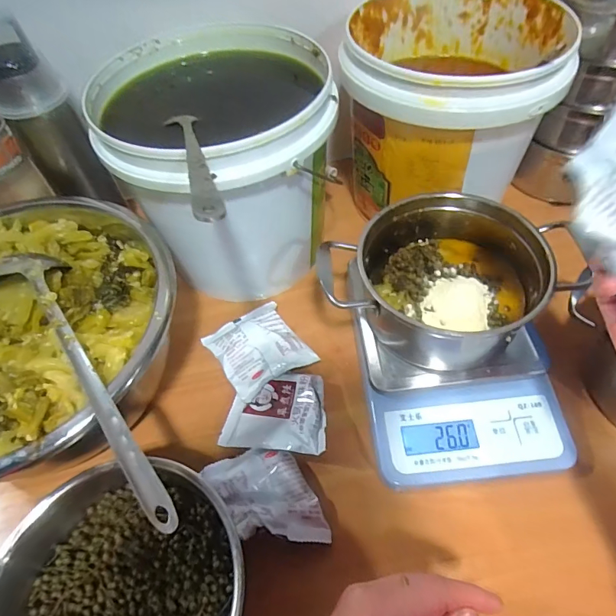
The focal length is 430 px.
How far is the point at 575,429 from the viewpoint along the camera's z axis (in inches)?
14.55

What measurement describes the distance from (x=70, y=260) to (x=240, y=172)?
20.1cm

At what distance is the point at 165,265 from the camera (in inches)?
14.26

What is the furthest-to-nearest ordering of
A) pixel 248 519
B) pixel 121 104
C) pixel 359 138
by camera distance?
pixel 359 138, pixel 121 104, pixel 248 519

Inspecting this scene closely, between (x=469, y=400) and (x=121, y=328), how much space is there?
0.299m

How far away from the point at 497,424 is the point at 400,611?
0.593 feet

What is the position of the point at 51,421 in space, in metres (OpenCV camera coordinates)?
(-0.175, 0.078, 0.291)

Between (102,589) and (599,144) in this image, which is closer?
(599,144)

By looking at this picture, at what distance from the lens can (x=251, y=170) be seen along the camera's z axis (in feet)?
1.064

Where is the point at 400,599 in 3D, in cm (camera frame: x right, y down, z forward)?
(5.0, 15.9, 23.2)

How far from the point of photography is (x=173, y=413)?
15.67 inches

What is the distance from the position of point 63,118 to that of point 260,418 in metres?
0.343

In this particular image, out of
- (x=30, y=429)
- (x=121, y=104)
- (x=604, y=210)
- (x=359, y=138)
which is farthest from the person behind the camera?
(x=359, y=138)

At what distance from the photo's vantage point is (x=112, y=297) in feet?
1.183

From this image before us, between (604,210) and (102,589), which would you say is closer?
(604,210)

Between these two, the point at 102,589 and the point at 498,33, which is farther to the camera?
the point at 498,33

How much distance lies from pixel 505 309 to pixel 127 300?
1.066ft

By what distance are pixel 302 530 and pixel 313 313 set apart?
0.693 feet

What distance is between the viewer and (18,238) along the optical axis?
1.332 ft

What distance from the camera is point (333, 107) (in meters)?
0.360

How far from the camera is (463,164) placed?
1.302 ft

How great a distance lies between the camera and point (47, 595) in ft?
0.937

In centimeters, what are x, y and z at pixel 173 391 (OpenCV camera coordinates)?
(-13.1, 8.1, 41.2)
